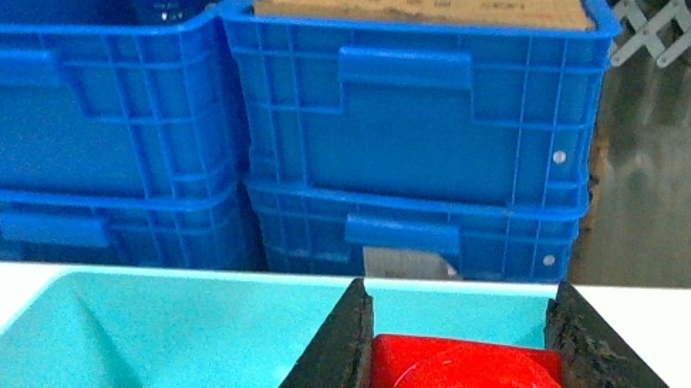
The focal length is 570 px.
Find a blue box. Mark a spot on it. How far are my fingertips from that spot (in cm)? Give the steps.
Where the fingertips would meet: pixel (456, 298), depth ≈ 10.1 cm
Blue box: pixel (474, 114), depth ≈ 46.4 cm
Ahead = object depth - fingertip depth = 46.4 - 10.1 = 36.3 cm
Right of the fingertips ≈ 4.6 cm
Down from the fingertips ≈ -6.8 cm
Distance = √(ahead² + right² + down²) = √(36.3² + 4.6² + (-6.8)²) = 37.2 cm
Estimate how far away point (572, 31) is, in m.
0.42
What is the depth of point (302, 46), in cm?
46.0
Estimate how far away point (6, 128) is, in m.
0.49
